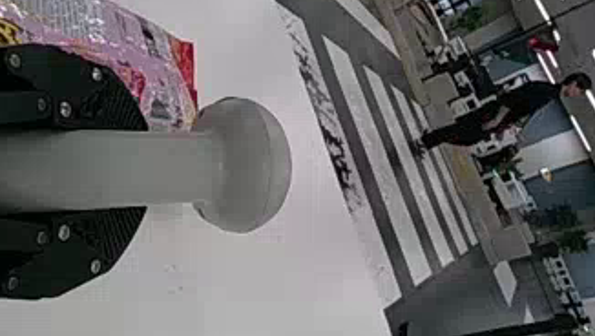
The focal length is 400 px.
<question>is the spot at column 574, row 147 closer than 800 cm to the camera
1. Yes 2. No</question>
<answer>2</answer>
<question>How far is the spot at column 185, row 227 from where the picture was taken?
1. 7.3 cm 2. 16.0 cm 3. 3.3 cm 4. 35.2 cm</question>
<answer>4</answer>
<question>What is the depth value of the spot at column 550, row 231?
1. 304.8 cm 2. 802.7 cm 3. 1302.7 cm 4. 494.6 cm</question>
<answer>3</answer>
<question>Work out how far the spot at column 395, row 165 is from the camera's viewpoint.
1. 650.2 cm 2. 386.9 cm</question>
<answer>2</answer>
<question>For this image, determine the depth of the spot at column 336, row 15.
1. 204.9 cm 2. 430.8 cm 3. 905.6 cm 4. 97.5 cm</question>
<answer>2</answer>
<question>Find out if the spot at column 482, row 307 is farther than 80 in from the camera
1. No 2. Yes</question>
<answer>2</answer>
